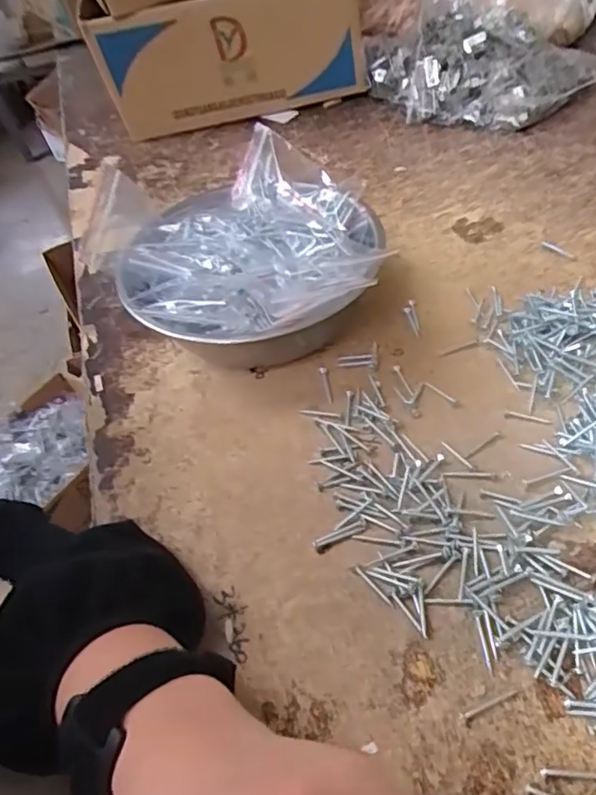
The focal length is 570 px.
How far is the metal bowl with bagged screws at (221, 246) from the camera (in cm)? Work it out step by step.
Endpoints: (103, 165), (327, 343)
True size ≈ 23.2 cm
Size in pixels = sqrt((327 - 103)^2 + (343 - 165)^2) = 286 px
Depth = focal length * true size / size in pixels = 570 * 23.2 / 286 = 46.2 cm
